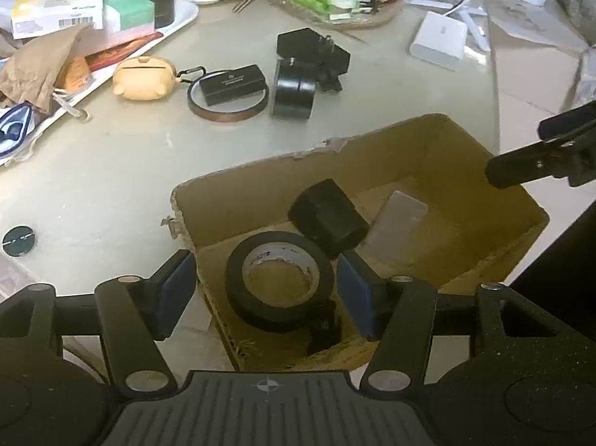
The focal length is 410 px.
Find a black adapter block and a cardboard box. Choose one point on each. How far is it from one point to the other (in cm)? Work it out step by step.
Black adapter block: pixel (328, 214), depth ~ 29.2 cm
Cardboard box: pixel (386, 151), depth ~ 32.5 cm
Gap across the image ~ 7.1 cm
Depth gap = 32.5 - 29.2 = 3.3 cm
Total distance = sqrt(gap across the image**2 + depth gap**2) = sqrt(7.1**2 + 3.3**2) = 7.8 cm
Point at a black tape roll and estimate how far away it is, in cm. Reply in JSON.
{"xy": [279, 277], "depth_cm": 28.4}
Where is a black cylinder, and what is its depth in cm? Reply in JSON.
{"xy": [294, 93], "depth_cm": 39.3}
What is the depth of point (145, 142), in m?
0.39
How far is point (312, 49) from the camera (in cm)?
48.4
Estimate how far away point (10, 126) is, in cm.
32.0
